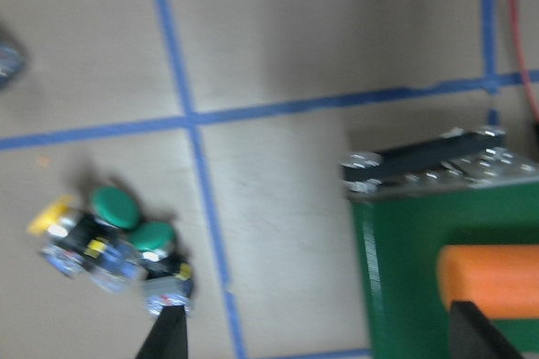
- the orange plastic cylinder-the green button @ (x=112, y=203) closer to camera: orange plastic cylinder
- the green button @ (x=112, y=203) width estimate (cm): 2.7
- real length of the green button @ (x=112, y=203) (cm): 4.2
